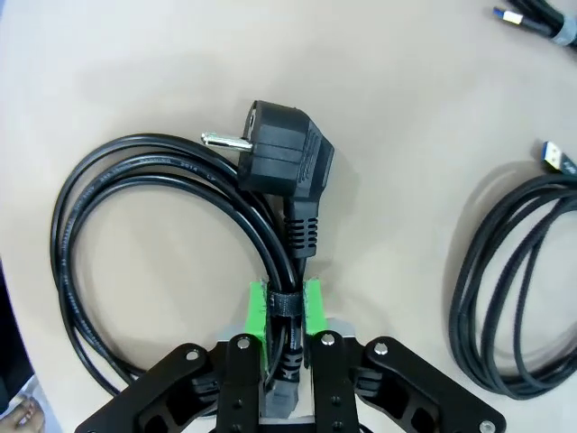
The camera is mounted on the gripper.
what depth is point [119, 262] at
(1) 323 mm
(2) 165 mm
(2)

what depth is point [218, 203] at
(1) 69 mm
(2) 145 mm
(2)

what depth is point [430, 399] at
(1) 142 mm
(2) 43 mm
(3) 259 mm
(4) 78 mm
(4)

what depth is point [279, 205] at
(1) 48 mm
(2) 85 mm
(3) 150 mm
(3)

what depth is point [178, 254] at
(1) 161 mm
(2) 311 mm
(1)

